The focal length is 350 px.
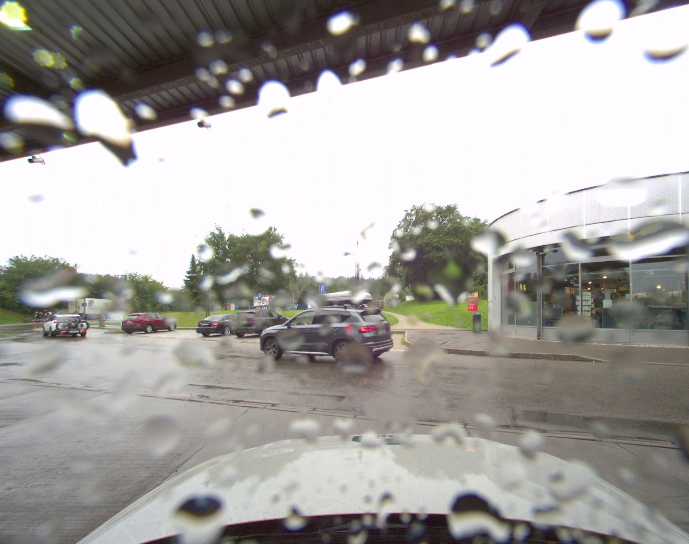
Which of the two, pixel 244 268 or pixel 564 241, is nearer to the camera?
pixel 564 241

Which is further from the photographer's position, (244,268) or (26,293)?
(26,293)

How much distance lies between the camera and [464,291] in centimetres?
3942

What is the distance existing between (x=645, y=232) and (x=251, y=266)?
162 feet

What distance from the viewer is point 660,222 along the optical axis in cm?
1025

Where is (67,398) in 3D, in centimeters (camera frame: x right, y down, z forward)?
(-477, 219, 627)

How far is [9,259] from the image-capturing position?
2365 inches

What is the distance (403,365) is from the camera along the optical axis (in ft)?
28.4

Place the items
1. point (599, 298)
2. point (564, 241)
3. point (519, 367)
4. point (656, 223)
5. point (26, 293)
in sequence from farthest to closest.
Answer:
point (26, 293)
point (564, 241)
point (599, 298)
point (656, 223)
point (519, 367)

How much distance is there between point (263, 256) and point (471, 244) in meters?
31.2

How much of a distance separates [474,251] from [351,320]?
3551 centimetres

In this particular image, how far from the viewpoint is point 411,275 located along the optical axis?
50.1m

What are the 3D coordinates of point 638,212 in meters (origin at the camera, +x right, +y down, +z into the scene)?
(9.58, -1.94, 10.62)

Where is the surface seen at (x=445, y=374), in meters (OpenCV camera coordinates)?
(2.33, 2.32, 7.54)

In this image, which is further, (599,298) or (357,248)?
(357,248)

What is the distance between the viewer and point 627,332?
10.7m

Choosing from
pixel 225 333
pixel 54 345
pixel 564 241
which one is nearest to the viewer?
pixel 564 241

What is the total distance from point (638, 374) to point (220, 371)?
956 centimetres

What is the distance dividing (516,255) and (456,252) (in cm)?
2849

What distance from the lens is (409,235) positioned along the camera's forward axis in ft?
138

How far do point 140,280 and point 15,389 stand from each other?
76.0 m

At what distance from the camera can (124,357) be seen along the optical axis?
12227mm

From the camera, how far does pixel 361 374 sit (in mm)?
7753
